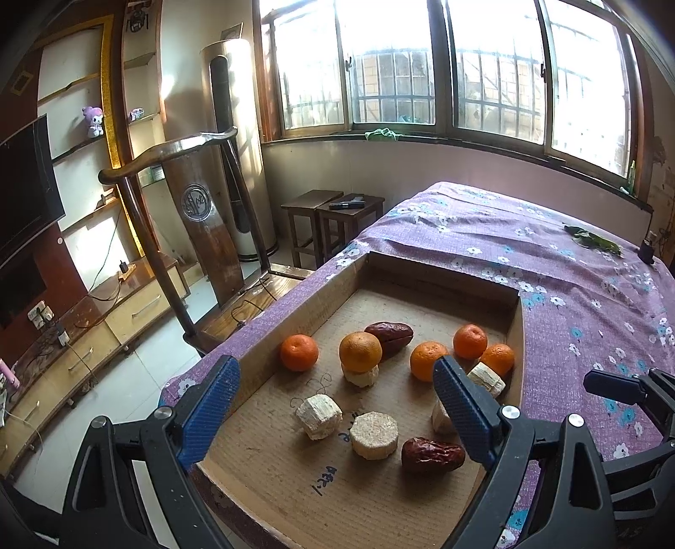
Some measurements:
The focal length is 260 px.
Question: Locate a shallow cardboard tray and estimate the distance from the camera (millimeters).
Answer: (299, 316), 248 mm

